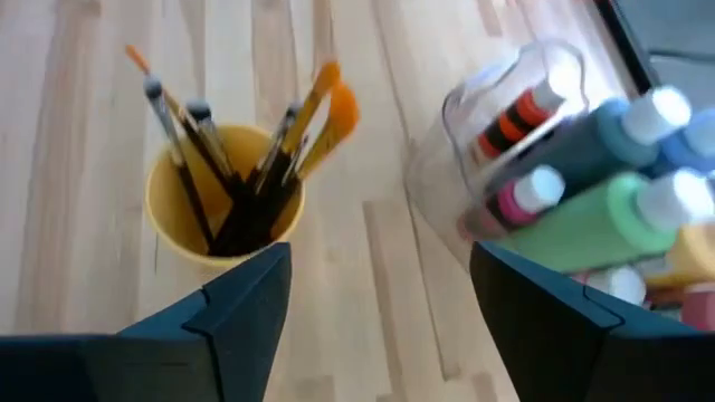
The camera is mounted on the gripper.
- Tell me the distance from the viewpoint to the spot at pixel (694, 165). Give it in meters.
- Depth: 0.238 m.
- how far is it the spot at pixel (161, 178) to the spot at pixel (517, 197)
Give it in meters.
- It comes to 0.233 m.
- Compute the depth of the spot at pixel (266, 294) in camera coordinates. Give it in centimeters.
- Approximately 8.1 cm.
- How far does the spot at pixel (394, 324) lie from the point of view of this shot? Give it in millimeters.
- 296 mm.
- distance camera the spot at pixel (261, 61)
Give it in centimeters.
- Around 35.4 cm.
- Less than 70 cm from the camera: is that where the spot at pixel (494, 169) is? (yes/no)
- yes
